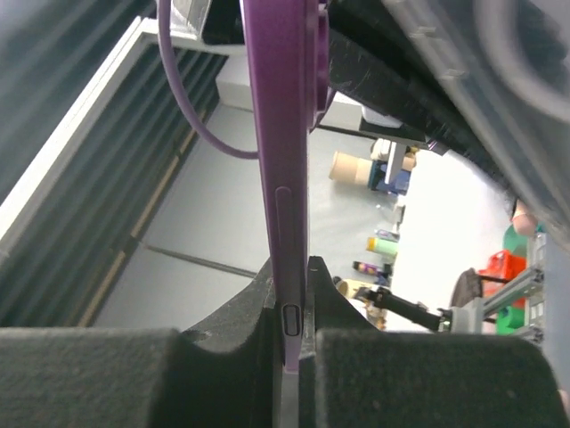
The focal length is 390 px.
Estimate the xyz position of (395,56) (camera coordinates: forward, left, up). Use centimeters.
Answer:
(15.0, -4.4, 6.3)

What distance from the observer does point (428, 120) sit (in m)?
0.150

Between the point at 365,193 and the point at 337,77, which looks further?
the point at 365,193

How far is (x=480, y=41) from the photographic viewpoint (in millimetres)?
129

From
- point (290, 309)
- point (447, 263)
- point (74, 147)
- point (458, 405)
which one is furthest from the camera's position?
point (447, 263)

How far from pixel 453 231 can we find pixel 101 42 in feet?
8.334

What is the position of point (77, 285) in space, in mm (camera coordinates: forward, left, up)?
(2759, 1425, -494)

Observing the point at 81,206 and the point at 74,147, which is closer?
the point at 74,147

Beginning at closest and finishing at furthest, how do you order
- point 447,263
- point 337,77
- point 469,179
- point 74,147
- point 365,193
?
point 337,77
point 74,147
point 447,263
point 469,179
point 365,193

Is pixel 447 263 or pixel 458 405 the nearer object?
pixel 458 405

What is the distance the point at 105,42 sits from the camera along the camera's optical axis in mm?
2359

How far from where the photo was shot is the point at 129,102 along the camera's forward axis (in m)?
2.726

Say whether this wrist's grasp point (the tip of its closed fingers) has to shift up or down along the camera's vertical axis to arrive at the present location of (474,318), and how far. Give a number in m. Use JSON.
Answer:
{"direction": "down", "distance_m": 0.249}

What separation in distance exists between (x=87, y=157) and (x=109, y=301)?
112.7cm

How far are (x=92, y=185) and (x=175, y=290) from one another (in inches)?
37.09

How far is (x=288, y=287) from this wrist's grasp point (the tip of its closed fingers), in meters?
0.050

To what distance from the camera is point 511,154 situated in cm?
12.7

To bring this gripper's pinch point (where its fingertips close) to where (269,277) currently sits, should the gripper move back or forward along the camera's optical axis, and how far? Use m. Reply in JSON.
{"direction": "back", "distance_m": 0.037}

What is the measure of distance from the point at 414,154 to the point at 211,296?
1909 millimetres

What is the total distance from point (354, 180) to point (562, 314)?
2457 mm

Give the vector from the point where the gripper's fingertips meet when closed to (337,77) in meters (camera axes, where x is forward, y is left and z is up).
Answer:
(0.015, -0.017, 0.077)

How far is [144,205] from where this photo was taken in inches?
124.96

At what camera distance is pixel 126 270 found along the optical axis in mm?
3113

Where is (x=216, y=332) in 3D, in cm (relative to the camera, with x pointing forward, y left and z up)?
(7.5, 1.3, -2.3)

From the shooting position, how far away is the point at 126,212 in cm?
305.0

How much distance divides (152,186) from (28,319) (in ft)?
4.159

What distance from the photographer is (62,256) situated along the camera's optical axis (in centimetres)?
255.3
